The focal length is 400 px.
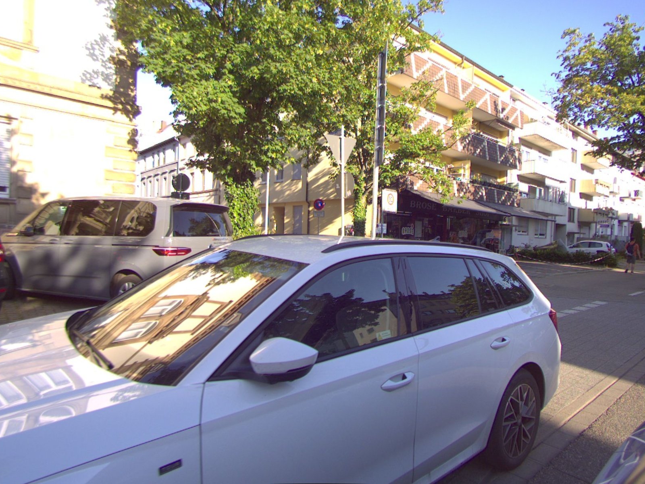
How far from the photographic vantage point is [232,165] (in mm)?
10469

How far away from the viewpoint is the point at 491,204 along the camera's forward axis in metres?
21.6

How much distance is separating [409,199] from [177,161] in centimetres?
2799

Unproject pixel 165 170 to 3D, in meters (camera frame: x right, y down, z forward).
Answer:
(-16.86, -7.42, 42.72)

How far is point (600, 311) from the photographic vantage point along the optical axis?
330 inches

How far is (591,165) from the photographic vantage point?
4134 centimetres

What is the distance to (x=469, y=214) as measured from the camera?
25102mm

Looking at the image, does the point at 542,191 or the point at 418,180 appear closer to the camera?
the point at 418,180

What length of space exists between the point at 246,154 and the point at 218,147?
1.00 meters

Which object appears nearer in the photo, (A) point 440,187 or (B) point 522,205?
(A) point 440,187

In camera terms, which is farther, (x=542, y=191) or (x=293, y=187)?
(x=542, y=191)

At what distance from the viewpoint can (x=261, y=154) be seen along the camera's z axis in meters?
10.1

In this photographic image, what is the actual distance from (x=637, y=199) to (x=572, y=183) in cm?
2466

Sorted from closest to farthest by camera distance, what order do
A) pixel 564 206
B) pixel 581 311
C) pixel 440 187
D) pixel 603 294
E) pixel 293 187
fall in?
pixel 581 311, pixel 603 294, pixel 440 187, pixel 293 187, pixel 564 206

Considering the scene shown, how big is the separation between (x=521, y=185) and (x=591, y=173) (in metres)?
20.4

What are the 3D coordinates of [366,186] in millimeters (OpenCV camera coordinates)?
(2216, -2737, 20301)

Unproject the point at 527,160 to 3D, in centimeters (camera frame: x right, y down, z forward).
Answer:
(1520, -579, 2965)

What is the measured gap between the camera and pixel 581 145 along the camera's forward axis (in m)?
39.0

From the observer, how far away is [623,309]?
8701 mm

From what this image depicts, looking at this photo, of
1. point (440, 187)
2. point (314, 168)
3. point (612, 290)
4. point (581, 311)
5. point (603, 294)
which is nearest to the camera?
point (581, 311)

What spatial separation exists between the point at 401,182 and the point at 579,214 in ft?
96.6

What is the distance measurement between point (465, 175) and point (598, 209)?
23621 mm

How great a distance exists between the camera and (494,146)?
2453cm
